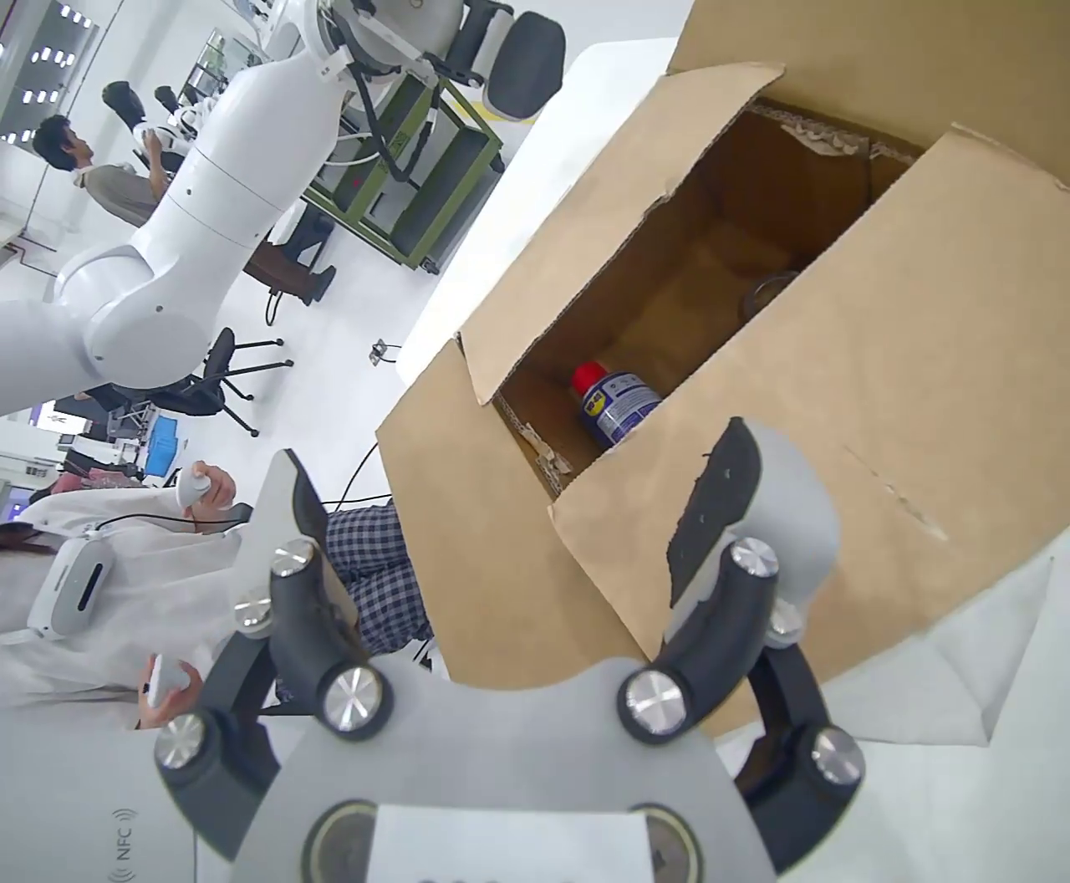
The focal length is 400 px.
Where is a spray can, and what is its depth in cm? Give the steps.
Location: (619, 400)
Edge pixels: (583, 421), (631, 373)
Size in the image = sqrt((631 - 583)^2 + (421 - 373)^2) = 68 px
Physical size: about 5.6 cm
Distance from the camera = focal length * physical size / size in the image = 400 * 5.6 / 68 = 32.9 cm
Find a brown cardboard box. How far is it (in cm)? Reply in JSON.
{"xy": [912, 363], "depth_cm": 13.8}
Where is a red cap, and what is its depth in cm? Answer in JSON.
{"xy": [588, 372], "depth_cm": 35.4}
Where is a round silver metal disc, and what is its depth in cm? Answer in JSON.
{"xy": [180, 740], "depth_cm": 5.8}
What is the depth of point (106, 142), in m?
3.491
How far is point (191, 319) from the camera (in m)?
0.333
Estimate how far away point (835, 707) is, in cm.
24.1
